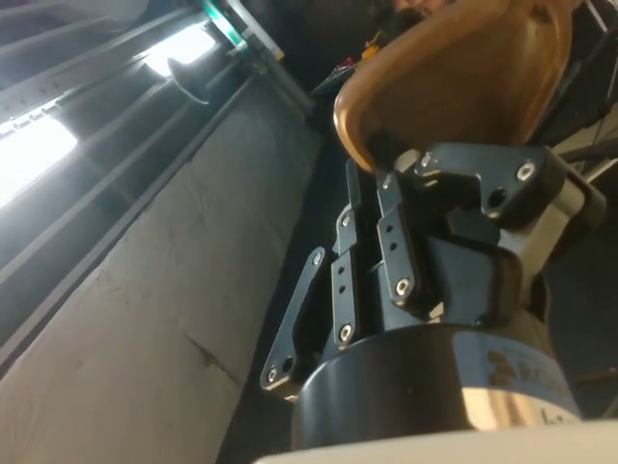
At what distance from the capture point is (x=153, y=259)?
2.481m

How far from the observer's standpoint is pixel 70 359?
193.1 centimetres

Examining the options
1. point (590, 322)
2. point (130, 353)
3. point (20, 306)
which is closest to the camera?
point (590, 322)

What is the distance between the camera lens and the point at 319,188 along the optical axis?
12.725 ft

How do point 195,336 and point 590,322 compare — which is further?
point 195,336

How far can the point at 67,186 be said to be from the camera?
2.362 meters

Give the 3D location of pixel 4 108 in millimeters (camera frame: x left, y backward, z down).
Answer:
(1136, -2192, -493)

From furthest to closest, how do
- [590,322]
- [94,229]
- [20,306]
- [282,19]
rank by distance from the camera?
[282,19] > [94,229] > [20,306] > [590,322]

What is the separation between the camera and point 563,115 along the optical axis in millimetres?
1078

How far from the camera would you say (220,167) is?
3.286m

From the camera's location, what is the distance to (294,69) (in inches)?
178.44

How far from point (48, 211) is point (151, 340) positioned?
0.618 m

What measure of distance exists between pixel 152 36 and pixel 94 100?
783 mm

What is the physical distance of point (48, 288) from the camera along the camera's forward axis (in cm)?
204.3

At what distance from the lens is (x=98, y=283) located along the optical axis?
2185mm

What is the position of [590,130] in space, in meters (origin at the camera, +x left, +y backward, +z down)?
(-0.541, -1.148, -0.215)

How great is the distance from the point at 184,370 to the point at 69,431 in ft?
1.829

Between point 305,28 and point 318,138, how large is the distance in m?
0.811

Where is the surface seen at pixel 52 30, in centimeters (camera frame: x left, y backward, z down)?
(120.1, -275.0, -98.2)

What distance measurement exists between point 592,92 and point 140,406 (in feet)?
5.557

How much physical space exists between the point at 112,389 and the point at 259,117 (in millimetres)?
2433

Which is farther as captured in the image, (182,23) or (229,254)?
(182,23)

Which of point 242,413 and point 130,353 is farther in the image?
point 242,413
